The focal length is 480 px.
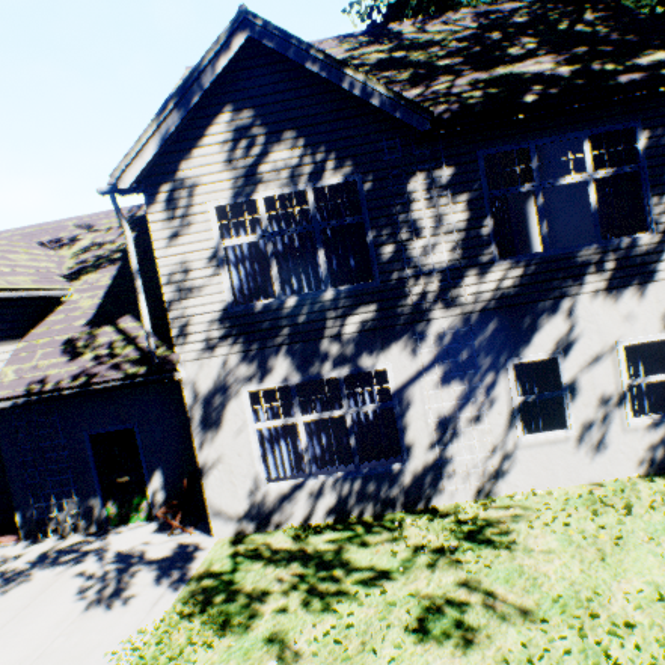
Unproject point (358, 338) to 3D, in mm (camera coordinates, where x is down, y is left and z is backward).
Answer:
(98, -512, -8996)

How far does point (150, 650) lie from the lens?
6844mm

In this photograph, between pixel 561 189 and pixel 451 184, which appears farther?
pixel 561 189

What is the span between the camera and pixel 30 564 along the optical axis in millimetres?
10391

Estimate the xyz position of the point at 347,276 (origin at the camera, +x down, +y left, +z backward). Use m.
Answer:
(-1.09, -0.33, -9.29)

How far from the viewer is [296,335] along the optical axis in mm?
9149

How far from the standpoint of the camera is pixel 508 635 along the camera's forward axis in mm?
5558

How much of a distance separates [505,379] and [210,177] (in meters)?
6.61

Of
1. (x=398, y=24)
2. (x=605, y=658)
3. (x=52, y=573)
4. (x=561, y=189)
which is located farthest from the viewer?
(x=561, y=189)

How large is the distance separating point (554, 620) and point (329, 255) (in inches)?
265

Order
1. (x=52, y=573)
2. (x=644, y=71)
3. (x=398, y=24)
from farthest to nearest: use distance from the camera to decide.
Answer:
(x=398, y=24), (x=52, y=573), (x=644, y=71)

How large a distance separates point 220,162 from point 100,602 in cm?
775

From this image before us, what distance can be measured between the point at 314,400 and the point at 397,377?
1.73 m

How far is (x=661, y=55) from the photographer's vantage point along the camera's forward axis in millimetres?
8153

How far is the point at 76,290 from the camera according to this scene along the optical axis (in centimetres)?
1198

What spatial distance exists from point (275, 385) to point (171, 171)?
174 inches

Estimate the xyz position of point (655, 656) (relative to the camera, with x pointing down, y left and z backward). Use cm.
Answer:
(332, -332, -474)

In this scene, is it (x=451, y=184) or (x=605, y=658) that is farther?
(x=451, y=184)

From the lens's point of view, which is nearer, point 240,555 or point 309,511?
point 240,555

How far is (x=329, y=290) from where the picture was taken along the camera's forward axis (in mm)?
9018

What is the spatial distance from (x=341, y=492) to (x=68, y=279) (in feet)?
27.8

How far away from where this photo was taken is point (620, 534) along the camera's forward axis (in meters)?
6.81

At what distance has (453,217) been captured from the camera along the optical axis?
851cm
